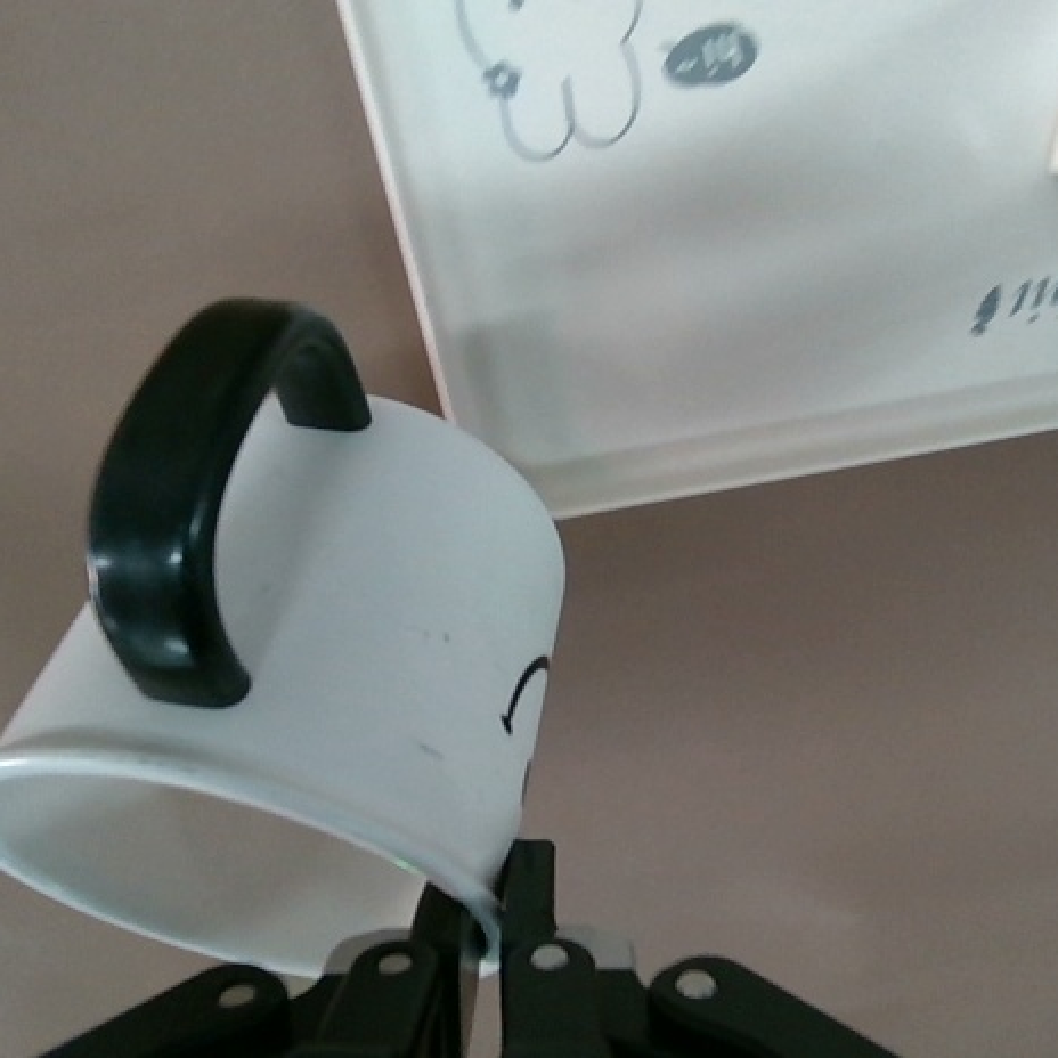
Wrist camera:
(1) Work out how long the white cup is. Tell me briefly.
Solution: My estimate is 11.0 centimetres.
